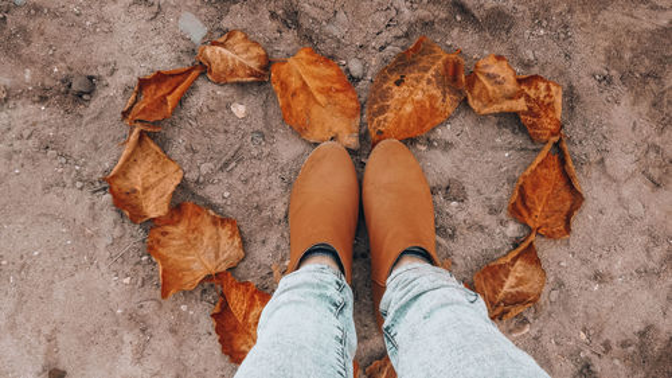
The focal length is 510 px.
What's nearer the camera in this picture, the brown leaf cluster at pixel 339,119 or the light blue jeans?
light blue jeans

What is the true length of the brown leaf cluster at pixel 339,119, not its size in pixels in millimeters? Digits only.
601

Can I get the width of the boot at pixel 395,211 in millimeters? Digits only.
92

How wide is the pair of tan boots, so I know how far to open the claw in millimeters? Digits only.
192

